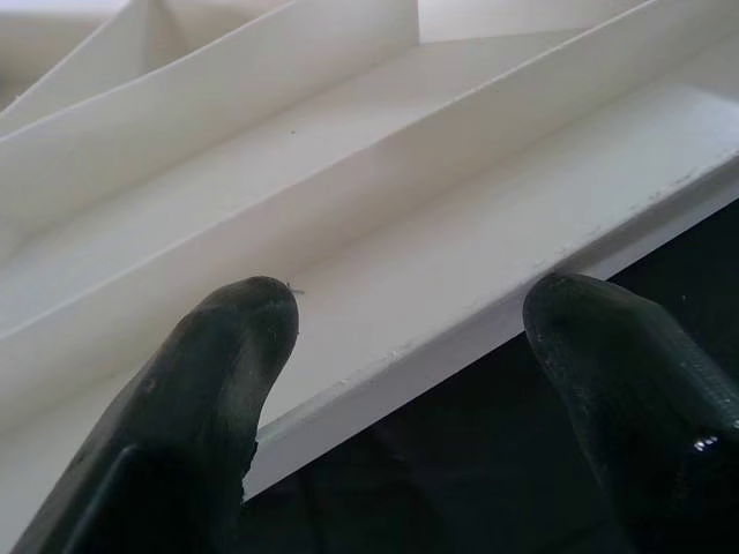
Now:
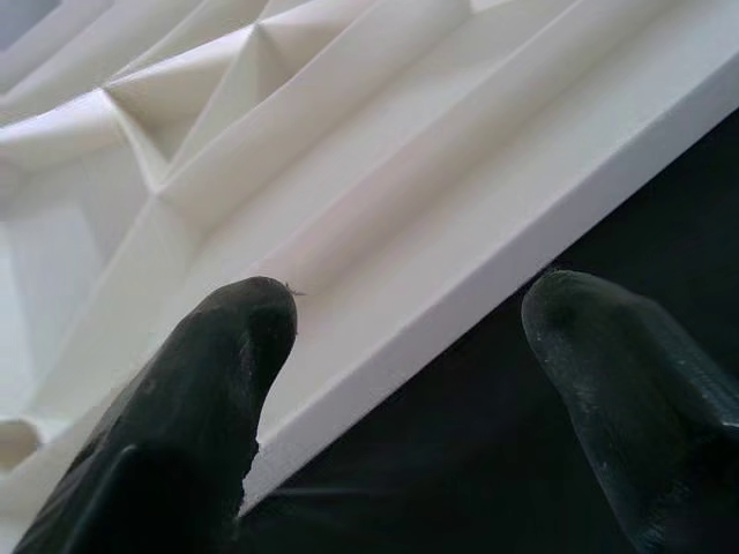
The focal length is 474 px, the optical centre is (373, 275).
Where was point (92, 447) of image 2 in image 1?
on the gripper
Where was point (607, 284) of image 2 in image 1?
on the gripper
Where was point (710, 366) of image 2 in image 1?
on the gripper
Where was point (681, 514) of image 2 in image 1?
on the gripper
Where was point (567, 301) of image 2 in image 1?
on the gripper
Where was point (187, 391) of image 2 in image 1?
on the gripper
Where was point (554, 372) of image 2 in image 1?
on the gripper
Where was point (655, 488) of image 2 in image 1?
on the gripper
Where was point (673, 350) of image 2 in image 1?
on the gripper
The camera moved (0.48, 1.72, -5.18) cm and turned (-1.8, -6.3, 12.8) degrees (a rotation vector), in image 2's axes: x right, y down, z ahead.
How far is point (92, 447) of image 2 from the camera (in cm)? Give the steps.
Match in image 1: it moves with the camera, so can't triangulate
Depth ≈ 5.8 cm
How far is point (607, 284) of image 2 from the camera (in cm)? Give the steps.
Match in image 1: it moves with the camera, so can't triangulate
Depth ≈ 8.4 cm
